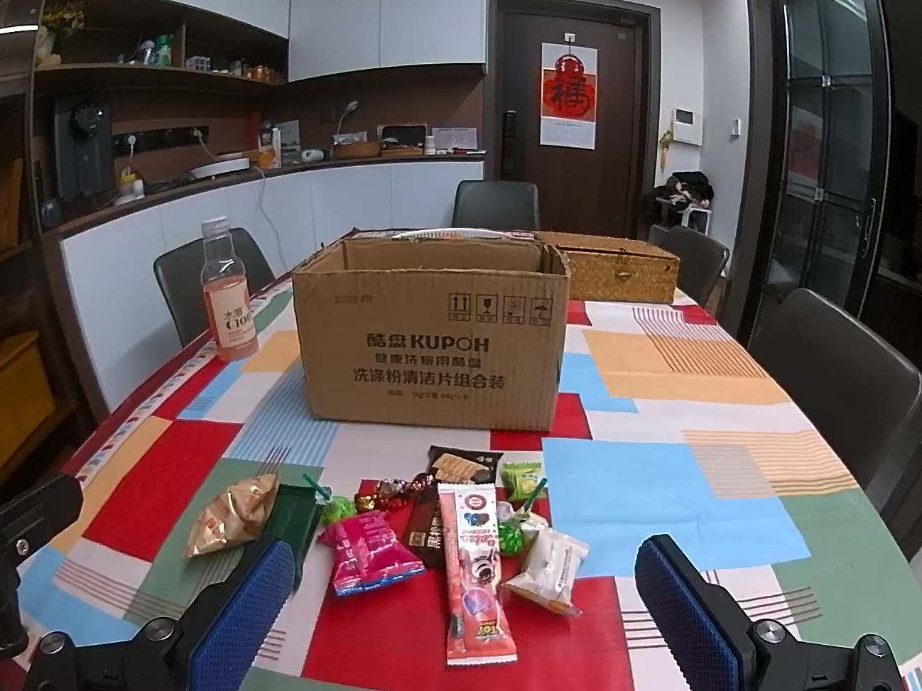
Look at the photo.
Distance from camera: which is greater, the cardboard box at pixel (436, 332) or the pink packet at pixel (373, 559)?
=> The cardboard box
The cardboard box at pixel (436, 332) — how wide is it in reality? Report lengths in cm.
=> 22.7 cm
what is distance between the cardboard box at pixel (436, 332) and the pink packet at pixel (373, 559)
Report lengths in cm.
=> 18.6 cm
